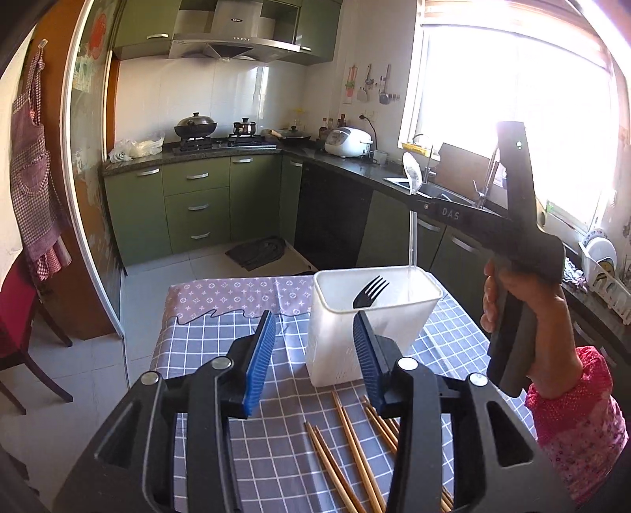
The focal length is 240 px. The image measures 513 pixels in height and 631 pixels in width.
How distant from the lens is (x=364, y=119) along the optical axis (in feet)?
5.33

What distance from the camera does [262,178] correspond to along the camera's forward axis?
1.69 m

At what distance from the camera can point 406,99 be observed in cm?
131.2

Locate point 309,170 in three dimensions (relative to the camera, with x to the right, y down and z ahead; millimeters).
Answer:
(-25, -554, 1457)

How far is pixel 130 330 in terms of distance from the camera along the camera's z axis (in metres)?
1.04

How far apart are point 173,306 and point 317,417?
1.028 feet

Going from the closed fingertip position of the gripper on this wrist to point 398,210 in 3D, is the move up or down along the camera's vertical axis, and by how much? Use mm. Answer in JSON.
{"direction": "up", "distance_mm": 242}

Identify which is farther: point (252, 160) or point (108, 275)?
point (252, 160)

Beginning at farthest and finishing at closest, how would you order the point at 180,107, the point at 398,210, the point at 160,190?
the point at 180,107
the point at 160,190
the point at 398,210

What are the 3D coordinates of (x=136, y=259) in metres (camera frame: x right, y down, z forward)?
(-1.269, 0.003, 1.402)

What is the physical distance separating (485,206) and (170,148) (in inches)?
83.44

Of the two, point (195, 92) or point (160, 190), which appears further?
point (195, 92)

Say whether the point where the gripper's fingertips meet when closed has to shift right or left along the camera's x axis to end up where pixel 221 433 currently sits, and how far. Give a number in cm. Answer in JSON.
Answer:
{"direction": "left", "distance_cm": 2.4}

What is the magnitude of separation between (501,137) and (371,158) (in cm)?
163.4

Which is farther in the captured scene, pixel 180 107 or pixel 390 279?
pixel 180 107

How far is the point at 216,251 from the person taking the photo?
179.7 cm

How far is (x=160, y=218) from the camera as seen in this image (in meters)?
1.38

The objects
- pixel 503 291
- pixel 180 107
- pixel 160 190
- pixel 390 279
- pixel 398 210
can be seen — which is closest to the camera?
pixel 503 291

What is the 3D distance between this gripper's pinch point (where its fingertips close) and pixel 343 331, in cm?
10.9

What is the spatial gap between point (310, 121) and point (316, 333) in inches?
86.03

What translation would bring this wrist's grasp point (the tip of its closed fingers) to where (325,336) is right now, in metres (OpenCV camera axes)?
(0.012, 0.044, 0.104)

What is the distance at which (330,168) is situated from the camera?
50.67 inches

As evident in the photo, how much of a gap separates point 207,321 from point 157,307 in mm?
1172

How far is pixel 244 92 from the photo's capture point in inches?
66.58

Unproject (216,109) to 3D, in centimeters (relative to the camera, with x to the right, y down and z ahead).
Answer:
(-81.1, -124.9, 164.0)

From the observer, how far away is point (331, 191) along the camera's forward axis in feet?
4.41

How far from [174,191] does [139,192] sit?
0.788 feet
